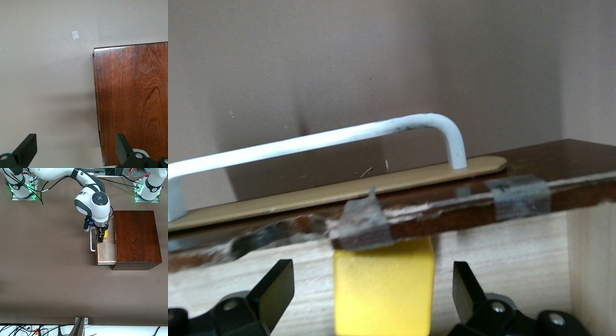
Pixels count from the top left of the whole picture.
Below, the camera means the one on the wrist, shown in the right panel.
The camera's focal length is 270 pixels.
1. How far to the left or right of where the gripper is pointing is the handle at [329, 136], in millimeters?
23 mm left, roughly.
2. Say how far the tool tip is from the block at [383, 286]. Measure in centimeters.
1.5 cm.
